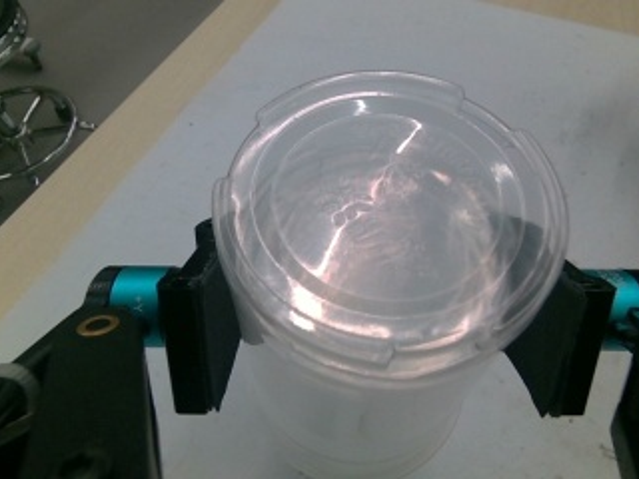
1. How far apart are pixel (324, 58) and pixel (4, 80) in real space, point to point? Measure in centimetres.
141.2 centimetres
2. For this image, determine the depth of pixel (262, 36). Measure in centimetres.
40.8 centimetres
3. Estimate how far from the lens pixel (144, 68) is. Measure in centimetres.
137.0 centimetres
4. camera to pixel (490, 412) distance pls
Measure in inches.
9.0 inches
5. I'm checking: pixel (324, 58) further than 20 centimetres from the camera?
yes
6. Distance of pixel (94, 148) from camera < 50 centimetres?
yes
